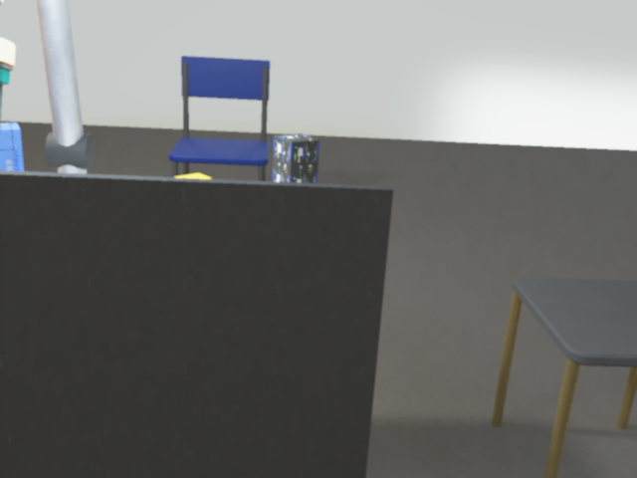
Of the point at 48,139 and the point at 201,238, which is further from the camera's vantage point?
the point at 48,139

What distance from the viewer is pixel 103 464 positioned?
3.749 feet

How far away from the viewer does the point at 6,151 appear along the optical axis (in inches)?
56.86

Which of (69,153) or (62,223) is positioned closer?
(62,223)

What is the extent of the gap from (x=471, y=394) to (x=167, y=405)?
1294 mm

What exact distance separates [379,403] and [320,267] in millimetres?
1148

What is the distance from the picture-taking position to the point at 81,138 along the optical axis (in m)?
1.575

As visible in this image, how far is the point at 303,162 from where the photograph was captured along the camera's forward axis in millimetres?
1403

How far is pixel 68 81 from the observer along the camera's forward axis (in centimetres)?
149.7

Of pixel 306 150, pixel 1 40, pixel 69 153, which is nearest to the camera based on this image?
pixel 1 40

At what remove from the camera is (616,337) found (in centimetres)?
156.5

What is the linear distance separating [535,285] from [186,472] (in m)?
1.082

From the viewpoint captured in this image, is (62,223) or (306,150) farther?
(306,150)

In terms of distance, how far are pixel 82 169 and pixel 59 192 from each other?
0.654 meters

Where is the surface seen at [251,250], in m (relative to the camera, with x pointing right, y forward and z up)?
(-0.101, 1.030, -0.017)

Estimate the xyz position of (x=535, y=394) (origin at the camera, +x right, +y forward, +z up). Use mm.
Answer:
(691, 2183, -495)

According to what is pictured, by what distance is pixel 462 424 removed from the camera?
2004 mm

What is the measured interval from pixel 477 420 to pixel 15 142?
4.763ft

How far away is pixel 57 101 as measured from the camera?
151.1 cm

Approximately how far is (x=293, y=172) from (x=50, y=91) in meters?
0.579

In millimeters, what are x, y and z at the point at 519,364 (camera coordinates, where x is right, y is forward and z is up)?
(689, 2359, -432)

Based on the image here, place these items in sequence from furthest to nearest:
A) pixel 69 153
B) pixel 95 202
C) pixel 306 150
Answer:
pixel 69 153, pixel 306 150, pixel 95 202

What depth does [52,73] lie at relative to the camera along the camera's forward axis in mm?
1479
